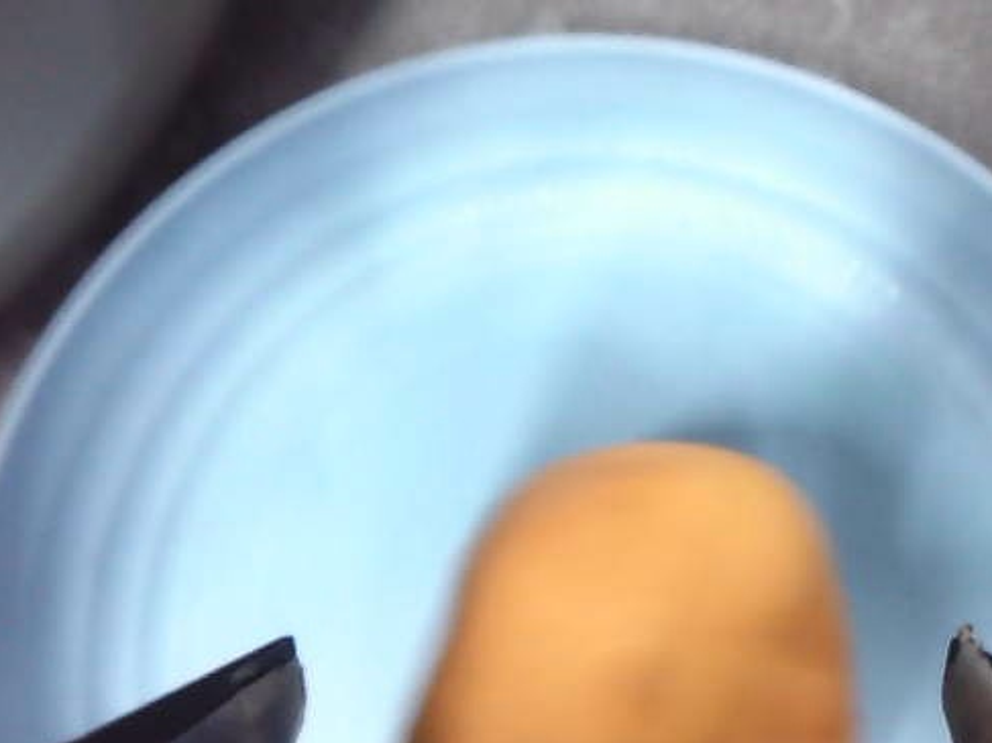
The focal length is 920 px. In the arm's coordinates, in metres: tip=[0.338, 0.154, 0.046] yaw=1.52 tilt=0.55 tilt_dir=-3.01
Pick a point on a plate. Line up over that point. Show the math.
Plate: at (496, 259)
Spot straight below the gripper: (626, 663)
Offset right in the image: about -0.027 m
Offset up in the image: about 0.072 m
Image right, in the arm's axes = (cos(yaw), sin(yaw)) = (cos(1.52), sin(1.52)) = (0.051, 0.999)
Image up, in the arm's axes = (-sin(yaw), cos(yaw)) = (-0.999, 0.051)
Move = offset right * image right + offset up * image up = -0.027 * (0.051, 0.999) + 0.072 * (-0.999, 0.051) = (-0.073, -0.023) m
Target = tip + move = (0.338, 0.154) + (-0.073, -0.023) = (0.265, 0.131) m
Length of the move = sqrt((-0.073)^2 + (-0.023)^2) = 0.077 m
Lined up to begin with (within 0.02 m)? 0.077 >= 0.02, so no
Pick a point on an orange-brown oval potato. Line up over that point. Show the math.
Orange-brown oval potato: at (636, 727)
Spot straight below the gripper: (626, 663)
Offset right in the image: about 0.004 m
Offset up in the image: about -0.007 m
Image right, in the arm's axes = (cos(yaw), sin(yaw)) = (cos(1.52), sin(1.52)) = (0.051, 0.999)
Image up, in the arm's axes = (-sin(yaw), cos(yaw)) = (-0.999, 0.051)
Move = offset right * image right + offset up * image up = 0.004 * (0.051, 0.999) + (-0.007) * (-0.999, 0.051) = (0.007, 0.004) m
Target = tip + move = (0.338, 0.154) + (0.007, 0.004) = (0.345, 0.158) m
Length of the move = sqrt(0.007^2 + 0.004^2) = 0.008 m
Lined up to begin with (within 0.02 m)? 0.008 < 0.02, so yes
